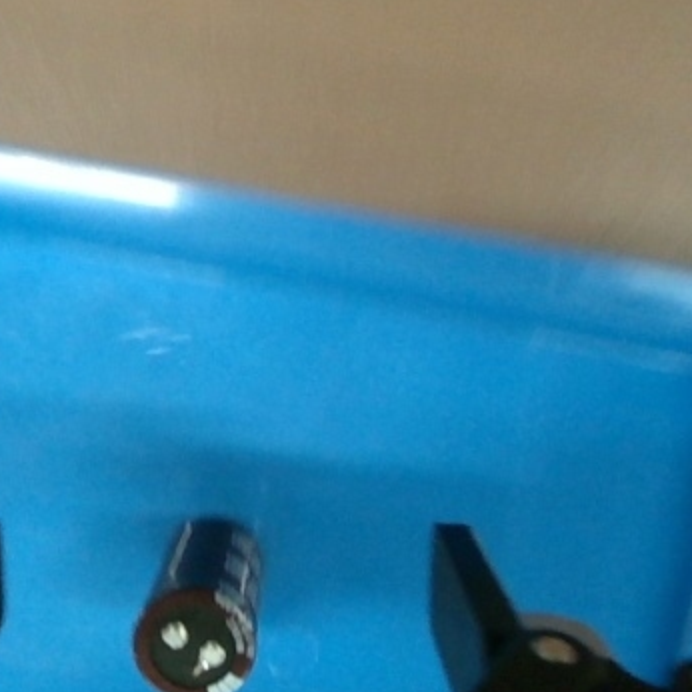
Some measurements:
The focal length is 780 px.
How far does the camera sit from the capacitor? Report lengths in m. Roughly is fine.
approximately 0.18 m
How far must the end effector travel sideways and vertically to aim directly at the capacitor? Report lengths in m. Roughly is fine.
left by 0.01 m / down by 0.02 m
